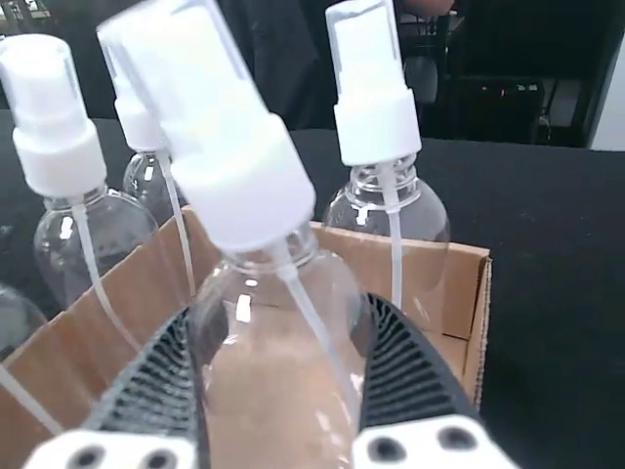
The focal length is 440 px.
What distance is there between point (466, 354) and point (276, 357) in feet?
0.397

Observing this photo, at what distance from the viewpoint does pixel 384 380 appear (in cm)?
9.4

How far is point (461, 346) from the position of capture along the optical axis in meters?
0.201

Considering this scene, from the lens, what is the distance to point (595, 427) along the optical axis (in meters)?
0.167

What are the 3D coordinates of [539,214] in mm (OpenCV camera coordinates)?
(143, -9, 273)

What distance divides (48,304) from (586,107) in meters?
1.688

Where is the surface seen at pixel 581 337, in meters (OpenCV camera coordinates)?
(0.124, 0.048, 0.200)

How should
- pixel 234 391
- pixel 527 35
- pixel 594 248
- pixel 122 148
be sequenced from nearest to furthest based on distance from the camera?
pixel 234 391
pixel 594 248
pixel 122 148
pixel 527 35

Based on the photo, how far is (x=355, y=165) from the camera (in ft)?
0.423

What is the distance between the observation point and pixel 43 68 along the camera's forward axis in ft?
0.391

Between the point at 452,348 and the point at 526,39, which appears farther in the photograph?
the point at 526,39

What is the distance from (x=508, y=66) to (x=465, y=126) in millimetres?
217

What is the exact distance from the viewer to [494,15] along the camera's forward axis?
1335 millimetres

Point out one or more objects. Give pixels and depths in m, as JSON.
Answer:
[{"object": "box", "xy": [459, 283], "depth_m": 0.189}]

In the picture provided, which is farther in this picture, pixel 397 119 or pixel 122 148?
pixel 122 148

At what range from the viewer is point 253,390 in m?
0.105

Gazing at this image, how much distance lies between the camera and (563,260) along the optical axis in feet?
0.788

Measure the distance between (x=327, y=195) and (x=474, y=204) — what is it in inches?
3.92
